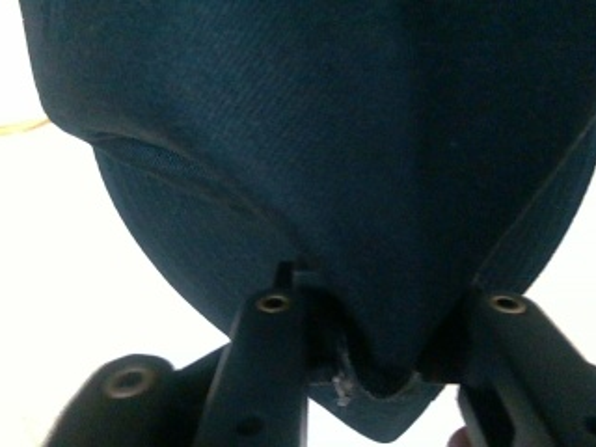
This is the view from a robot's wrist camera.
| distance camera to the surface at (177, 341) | 0.215 metres. |
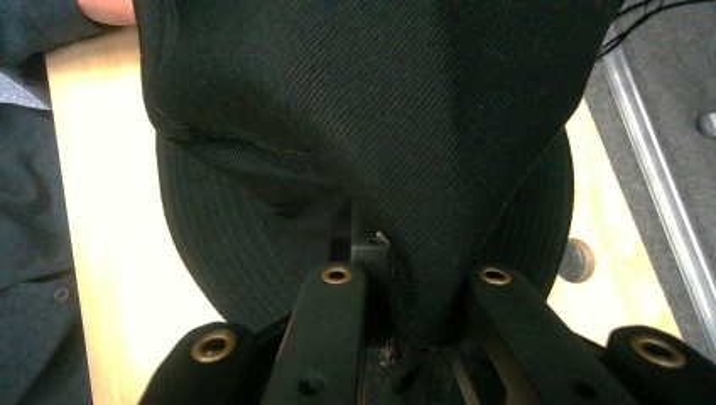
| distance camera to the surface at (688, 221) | 1.047 metres. |
